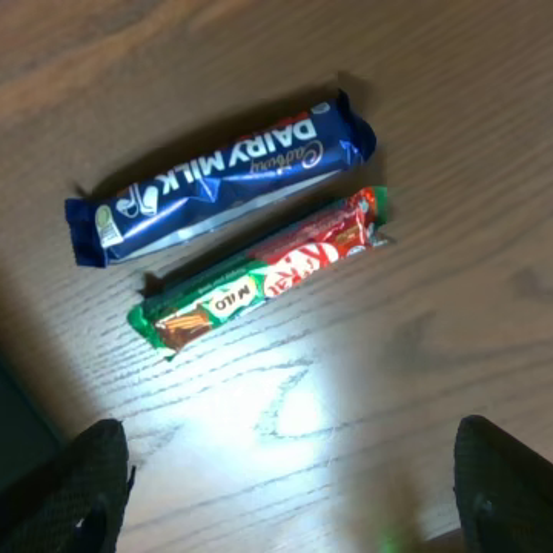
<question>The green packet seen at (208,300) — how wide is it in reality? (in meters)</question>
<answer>0.026 m</answer>
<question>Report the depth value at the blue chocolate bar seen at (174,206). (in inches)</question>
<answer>It's 8.8 in away.</answer>
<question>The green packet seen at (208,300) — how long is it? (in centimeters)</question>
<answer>It measures roughly 13.7 cm.</answer>
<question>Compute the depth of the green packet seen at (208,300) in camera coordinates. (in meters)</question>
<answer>0.242 m or so.</answer>
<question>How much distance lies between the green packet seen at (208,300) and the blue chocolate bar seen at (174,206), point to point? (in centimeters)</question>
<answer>Best guess: 4.9 cm.</answer>
